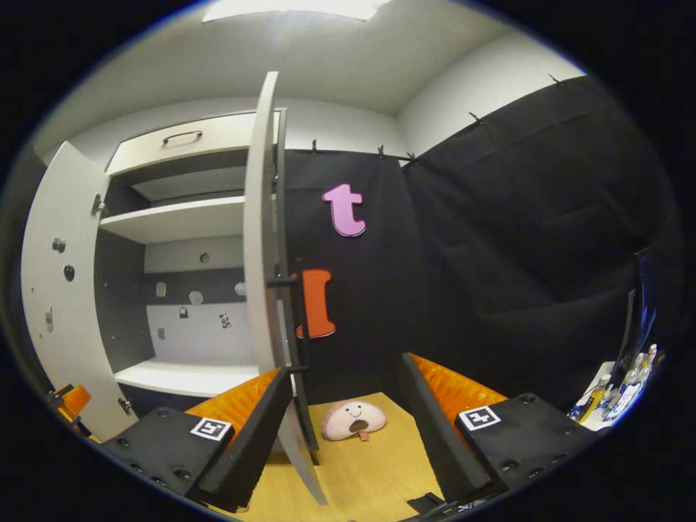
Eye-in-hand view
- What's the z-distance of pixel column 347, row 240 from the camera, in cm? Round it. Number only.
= 97
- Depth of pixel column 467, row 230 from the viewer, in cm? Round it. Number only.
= 83
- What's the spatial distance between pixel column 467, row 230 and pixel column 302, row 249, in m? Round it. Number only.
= 0.68
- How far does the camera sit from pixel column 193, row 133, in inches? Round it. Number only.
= 14
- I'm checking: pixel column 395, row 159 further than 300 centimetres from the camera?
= No.
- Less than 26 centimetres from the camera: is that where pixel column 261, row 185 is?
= Yes.
